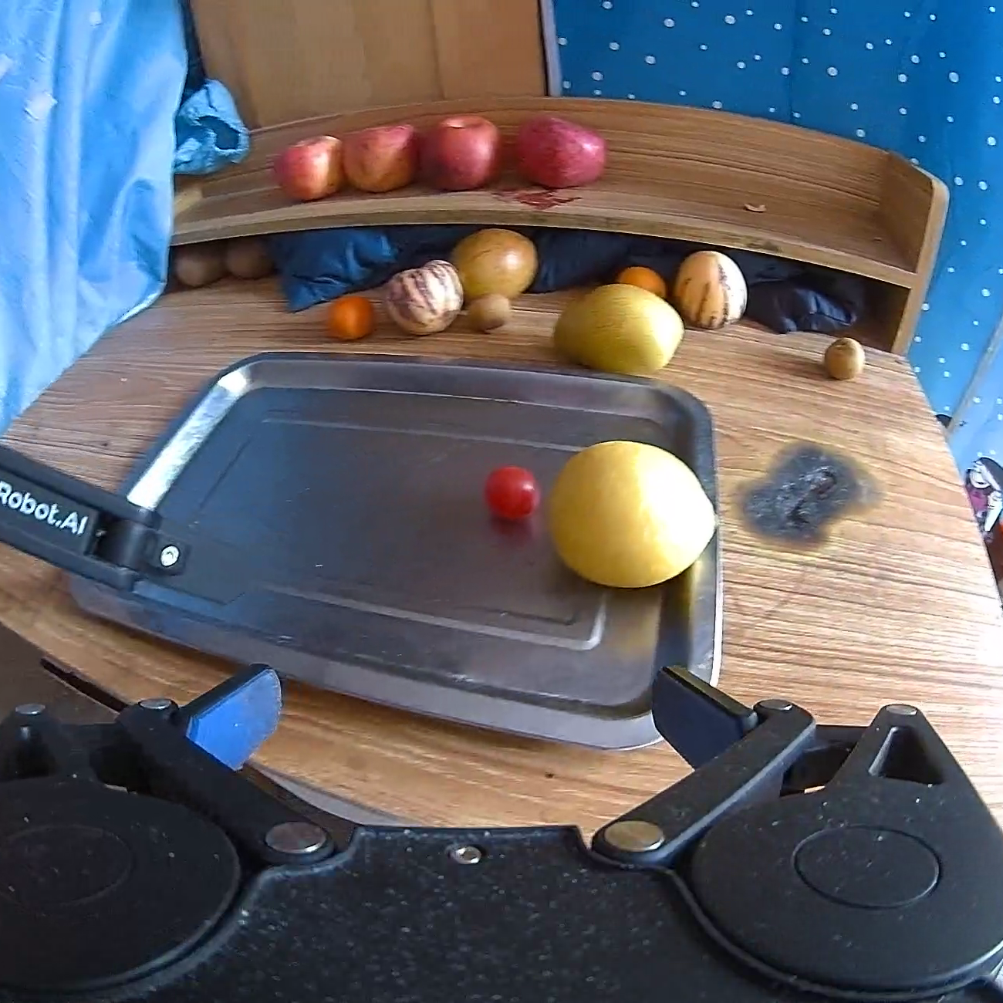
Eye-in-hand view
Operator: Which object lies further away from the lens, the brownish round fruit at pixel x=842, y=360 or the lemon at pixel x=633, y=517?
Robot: The brownish round fruit.
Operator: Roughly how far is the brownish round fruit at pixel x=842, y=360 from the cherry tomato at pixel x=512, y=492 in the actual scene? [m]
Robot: Straight line: 0.236 metres.
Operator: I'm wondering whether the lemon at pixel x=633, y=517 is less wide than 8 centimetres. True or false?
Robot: True.
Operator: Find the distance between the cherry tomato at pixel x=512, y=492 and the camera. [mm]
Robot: It's 248 millimetres away.
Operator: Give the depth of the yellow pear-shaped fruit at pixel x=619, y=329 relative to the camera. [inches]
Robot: Roughly 11.4 inches from the viewpoint.
